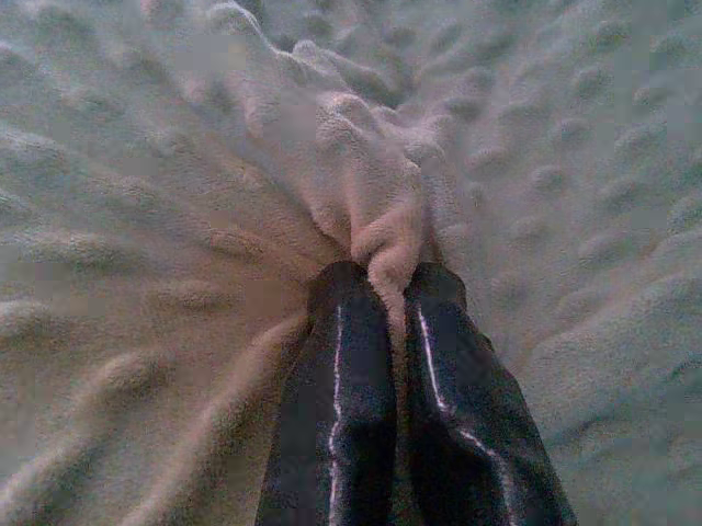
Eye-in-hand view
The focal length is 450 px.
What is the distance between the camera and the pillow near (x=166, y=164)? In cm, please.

10.0

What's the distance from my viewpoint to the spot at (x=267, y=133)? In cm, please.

10.3

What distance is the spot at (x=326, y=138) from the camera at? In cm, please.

10.0

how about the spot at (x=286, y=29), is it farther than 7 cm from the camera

yes

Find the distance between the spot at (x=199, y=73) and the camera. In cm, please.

10.8

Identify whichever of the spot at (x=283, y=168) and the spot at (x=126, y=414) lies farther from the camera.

spot at (x=283, y=168)

